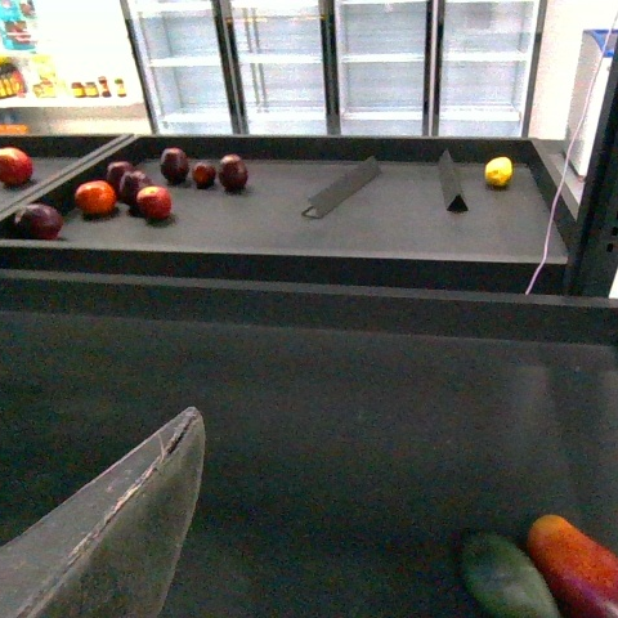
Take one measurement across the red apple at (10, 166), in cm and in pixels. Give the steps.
Real size ≈ 10.5 cm
Endpoints: (10, 147), (10, 186)
Apparent size = 186 - 147 = 39 px
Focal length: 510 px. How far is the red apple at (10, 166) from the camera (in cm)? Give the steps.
Depth = focal length × real size / apparent size = 510 × 10.5 / 39 = 137.3 cm
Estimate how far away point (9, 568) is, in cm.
6.1
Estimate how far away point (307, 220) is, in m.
1.183
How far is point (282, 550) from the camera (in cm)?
51.2
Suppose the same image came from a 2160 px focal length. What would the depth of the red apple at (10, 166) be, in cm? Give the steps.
Depth = focal length × real size / apparent size = 2160 × 10.5 / 39 = 581.5 cm
